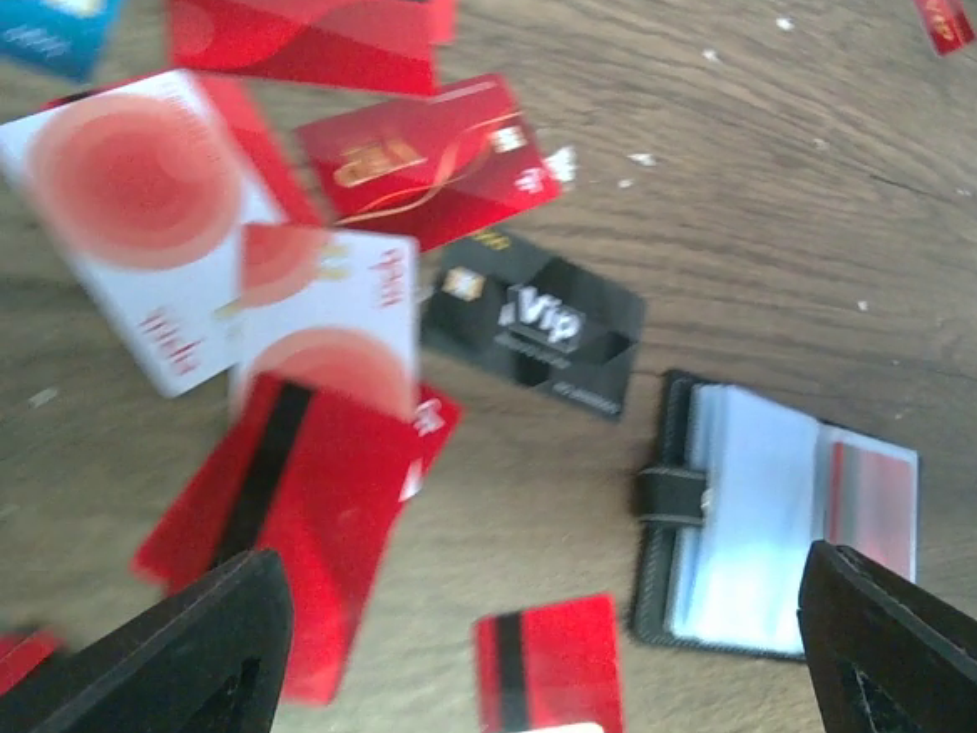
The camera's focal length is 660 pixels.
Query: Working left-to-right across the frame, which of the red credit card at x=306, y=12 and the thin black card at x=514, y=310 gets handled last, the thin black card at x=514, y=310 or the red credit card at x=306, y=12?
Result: the thin black card
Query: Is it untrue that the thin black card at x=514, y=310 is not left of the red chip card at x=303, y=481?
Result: no
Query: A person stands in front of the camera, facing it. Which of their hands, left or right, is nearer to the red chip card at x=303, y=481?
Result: right
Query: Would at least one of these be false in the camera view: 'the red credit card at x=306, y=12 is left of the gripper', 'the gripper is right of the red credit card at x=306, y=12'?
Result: no
